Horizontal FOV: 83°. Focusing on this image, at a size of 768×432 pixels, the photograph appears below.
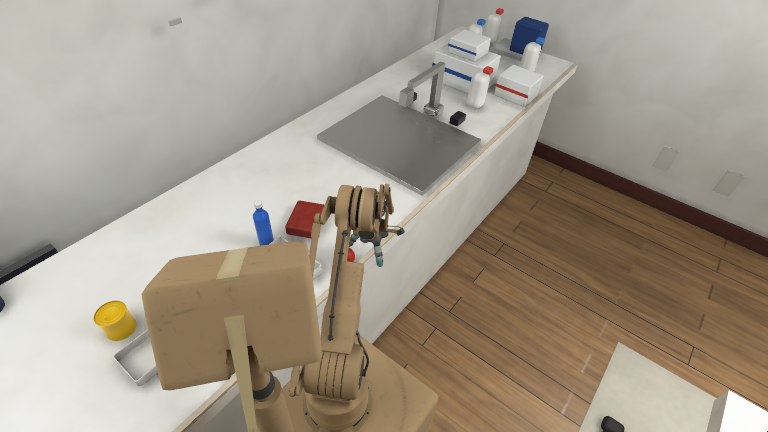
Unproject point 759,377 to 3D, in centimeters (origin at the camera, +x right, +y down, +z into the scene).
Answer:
(203.5, 87.5, 237.0)

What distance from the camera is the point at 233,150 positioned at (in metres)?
2.53

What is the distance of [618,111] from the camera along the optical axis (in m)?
3.11

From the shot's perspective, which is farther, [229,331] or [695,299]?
[695,299]

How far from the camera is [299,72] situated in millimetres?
2655

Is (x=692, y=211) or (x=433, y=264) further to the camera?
(x=692, y=211)

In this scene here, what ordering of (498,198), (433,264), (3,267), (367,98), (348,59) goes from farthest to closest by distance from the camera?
(498,198)
(348,59)
(433,264)
(367,98)
(3,267)

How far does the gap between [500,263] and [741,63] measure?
180.2 centimetres

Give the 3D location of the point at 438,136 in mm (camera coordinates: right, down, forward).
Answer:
(274, -400, 2199)

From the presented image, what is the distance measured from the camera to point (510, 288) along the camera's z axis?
2.72m

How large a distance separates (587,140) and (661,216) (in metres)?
0.77

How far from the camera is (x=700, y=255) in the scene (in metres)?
2.98

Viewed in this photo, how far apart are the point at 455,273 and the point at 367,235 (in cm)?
158.2

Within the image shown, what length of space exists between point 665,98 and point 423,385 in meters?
2.75

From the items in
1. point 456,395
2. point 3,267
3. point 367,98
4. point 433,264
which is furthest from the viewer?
point 433,264

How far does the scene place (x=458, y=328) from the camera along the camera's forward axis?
2.50m

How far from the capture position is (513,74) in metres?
2.48

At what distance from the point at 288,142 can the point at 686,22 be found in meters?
2.43

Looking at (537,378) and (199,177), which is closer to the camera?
(199,177)

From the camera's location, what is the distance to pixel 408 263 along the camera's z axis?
2263 millimetres

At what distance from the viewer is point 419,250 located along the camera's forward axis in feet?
7.57

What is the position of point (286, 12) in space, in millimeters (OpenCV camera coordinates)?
(-528, -1101, 2368)

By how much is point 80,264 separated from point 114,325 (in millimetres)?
408
